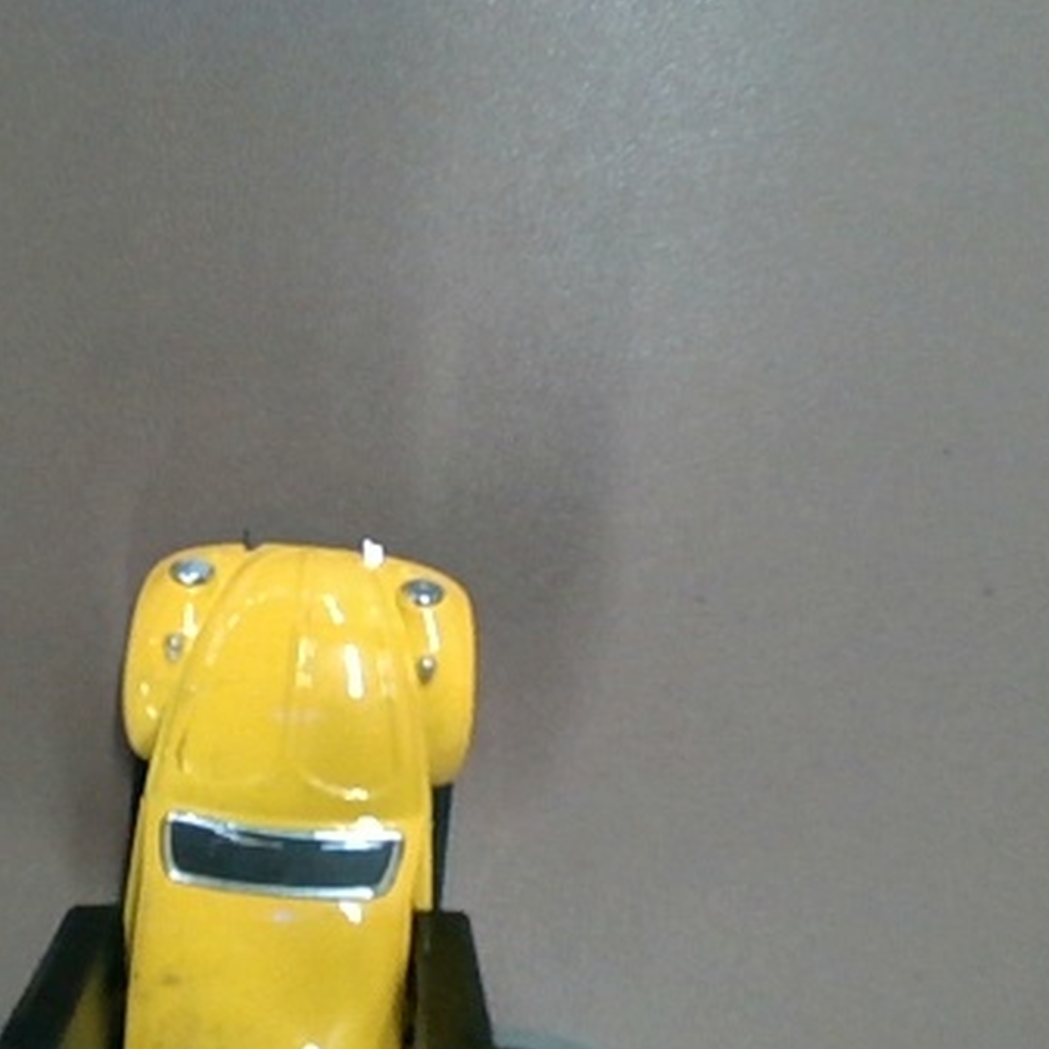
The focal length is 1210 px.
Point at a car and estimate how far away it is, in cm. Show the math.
Location: (281, 879)
Opposite edges: (126, 903), (412, 918)
Size in pixels = sqrt((412 - 126)^2 + (918 - 903)^2) = 286 px
Real size ≈ 3.5 cm
Depth = focal length * real size / size in pixels = 1210 * 3.5 / 286 = 14.8 cm
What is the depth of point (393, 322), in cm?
17.7
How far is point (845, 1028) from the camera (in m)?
0.180
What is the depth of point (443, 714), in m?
0.160
